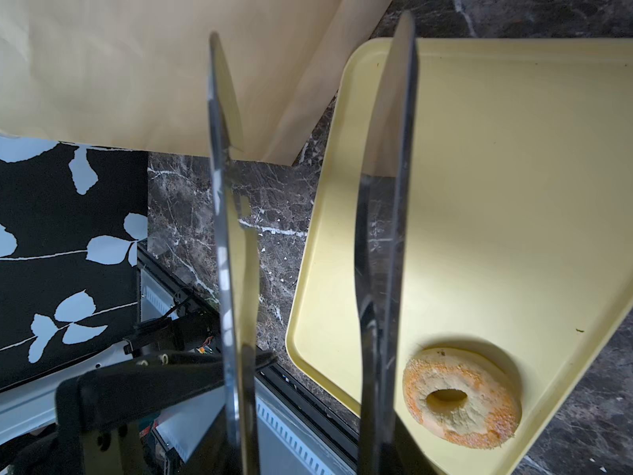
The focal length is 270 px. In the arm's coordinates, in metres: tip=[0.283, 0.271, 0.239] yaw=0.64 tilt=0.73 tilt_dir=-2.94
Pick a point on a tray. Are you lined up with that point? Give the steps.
Tray: at (548, 216)
Spot straight below the gripper: (444, 267)
Error right in the picture: about 0.070 m
Error up in the picture: about 0.051 m
Picture right, in the arm's axes = (cos(yaw), sin(yaw)) = (cos(0.64), sin(0.64)) = (0.802, 0.597)
Picture up, in the arm's axes = (-sin(yaw), cos(yaw)) = (-0.597, 0.802)
Move = error right * picture right + error up * picture up = 0.070 * (0.802, 0.597) + 0.051 * (-0.597, 0.802) = (0.026, 0.083) m
Target = tip + move = (0.283, 0.271) + (0.026, 0.083) = (0.309, 0.354) m
Distance to move = sqrt(0.026^2 + 0.083^2) = 0.087 m
Lined up (within 0.02 m)? 0.087 >= 0.02, so no
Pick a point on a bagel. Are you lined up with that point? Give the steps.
Bagel: at (461, 399)
Spot straight below the gripper: (444, 267)
Error right in the picture: about 0.028 m
Error up in the picture: about -0.112 m
Picture right, in the arm's axes = (cos(yaw), sin(yaw)) = (cos(0.64), sin(0.64)) = (0.802, 0.597)
Picture up, in the arm's axes = (-sin(yaw), cos(yaw)) = (-0.597, 0.802)
Move = error right * picture right + error up * picture up = 0.028 * (0.802, 0.597) + (-0.112) * (-0.597, 0.802) = (0.089, -0.073) m
Target = tip + move = (0.283, 0.271) + (0.089, -0.073) = (0.372, 0.198) m
Distance to move = sqrt(0.089^2 + (-0.073)^2) = 0.115 m
Lined up (within 0.02 m)? 0.115 >= 0.02, so no
